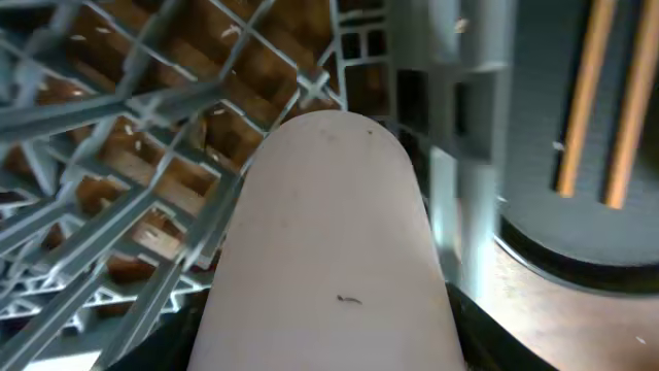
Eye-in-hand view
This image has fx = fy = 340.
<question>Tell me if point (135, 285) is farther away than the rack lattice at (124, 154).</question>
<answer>yep</answer>
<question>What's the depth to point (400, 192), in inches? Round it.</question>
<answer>3in</answer>
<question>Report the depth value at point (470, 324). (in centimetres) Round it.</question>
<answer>7cm</answer>
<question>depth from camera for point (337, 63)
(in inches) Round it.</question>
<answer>7in</answer>
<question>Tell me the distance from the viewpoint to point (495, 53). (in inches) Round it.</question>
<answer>4in</answer>
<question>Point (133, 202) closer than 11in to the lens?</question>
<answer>yep</answer>
